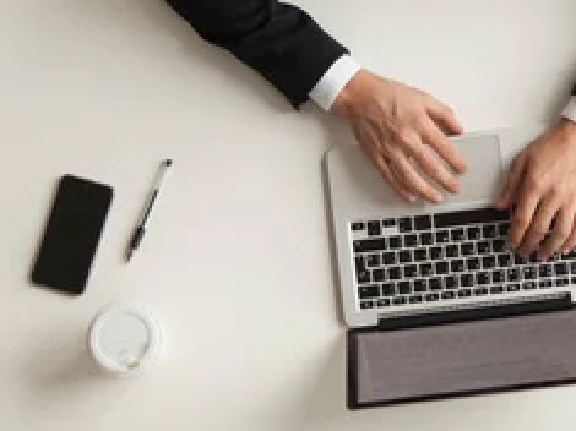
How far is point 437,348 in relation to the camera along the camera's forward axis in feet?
4.19

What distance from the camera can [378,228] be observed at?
4.33 ft

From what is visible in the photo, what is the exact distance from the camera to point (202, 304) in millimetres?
1346

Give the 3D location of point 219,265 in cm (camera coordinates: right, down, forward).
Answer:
(-7, 5, 135)

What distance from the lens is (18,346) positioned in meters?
1.37

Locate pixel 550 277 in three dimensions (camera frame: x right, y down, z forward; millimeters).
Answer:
(275, 66, 1295)

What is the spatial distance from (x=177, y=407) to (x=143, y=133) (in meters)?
0.29

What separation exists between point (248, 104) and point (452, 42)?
0.23 meters

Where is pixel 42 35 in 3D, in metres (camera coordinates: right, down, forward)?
(-0.26, -0.20, 1.38)

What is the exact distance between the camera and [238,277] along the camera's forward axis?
1344 mm

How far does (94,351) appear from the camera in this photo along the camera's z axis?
1319 mm

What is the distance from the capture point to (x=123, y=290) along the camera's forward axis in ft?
4.46

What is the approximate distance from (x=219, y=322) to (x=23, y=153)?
0.92 feet

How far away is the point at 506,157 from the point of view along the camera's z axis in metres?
1.31

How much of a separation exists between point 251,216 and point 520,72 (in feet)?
1.08

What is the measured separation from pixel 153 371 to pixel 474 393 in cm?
34

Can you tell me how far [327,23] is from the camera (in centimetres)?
135

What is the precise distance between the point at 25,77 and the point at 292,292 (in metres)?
0.37
